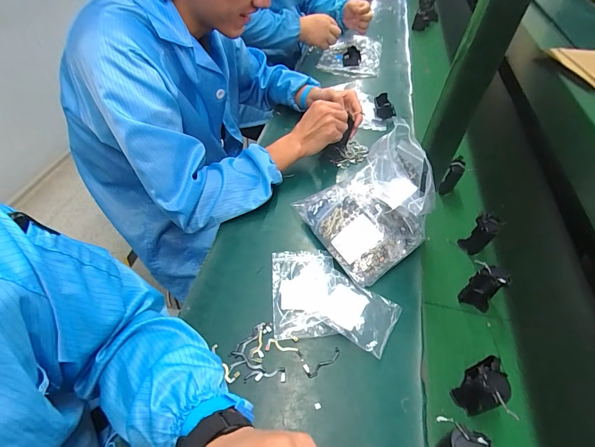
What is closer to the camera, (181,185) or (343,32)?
(181,185)

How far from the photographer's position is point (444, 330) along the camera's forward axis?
1.653 feet

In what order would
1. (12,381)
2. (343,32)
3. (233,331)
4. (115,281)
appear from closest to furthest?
(12,381) → (115,281) → (233,331) → (343,32)

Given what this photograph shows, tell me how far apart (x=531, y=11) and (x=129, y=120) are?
77.42 inches

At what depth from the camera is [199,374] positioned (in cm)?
34.2

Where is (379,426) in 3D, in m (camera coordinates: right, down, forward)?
(0.097, 0.239, 0.407)

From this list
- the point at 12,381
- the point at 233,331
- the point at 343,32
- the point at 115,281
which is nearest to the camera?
the point at 12,381

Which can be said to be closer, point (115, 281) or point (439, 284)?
point (115, 281)

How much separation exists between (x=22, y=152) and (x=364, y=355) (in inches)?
78.36

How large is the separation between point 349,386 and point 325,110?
47.4cm

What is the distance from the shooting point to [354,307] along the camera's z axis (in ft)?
1.64

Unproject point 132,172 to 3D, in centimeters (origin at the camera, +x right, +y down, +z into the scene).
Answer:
(-33.8, -10.4, 70.6)

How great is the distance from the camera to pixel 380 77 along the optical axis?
3.422 feet

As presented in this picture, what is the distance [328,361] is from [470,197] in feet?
1.42

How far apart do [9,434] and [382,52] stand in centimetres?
121.3

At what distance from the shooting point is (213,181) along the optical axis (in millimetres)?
612

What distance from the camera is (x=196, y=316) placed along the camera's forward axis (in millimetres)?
488

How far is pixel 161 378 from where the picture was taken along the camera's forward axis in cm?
33.6

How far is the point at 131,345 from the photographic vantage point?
0.38 m

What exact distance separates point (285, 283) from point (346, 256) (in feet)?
0.34

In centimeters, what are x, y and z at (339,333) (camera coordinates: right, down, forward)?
(5.7, 15.1, 47.4)

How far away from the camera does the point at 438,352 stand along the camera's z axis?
0.48 metres

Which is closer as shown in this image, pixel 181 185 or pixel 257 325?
pixel 257 325
